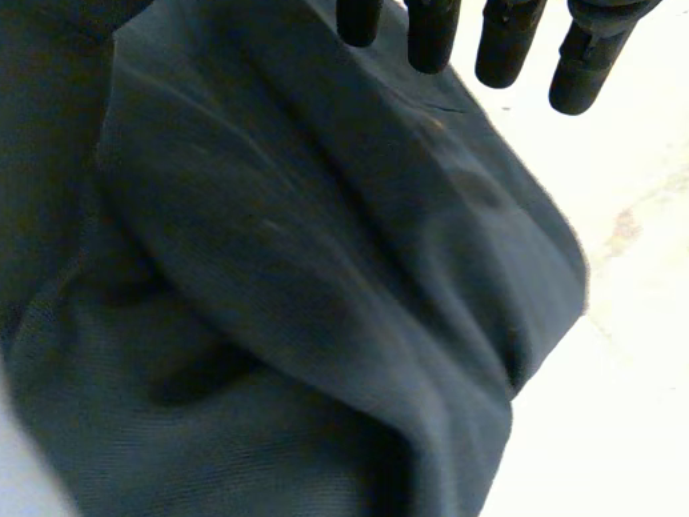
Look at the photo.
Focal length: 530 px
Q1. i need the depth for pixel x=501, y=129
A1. 76.9 cm from the camera.

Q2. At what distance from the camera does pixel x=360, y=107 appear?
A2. Roughly 12.2 cm.

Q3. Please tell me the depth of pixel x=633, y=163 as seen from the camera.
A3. Close to 66.5 cm.

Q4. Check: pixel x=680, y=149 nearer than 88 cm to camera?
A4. yes

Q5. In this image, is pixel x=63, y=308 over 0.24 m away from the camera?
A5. no

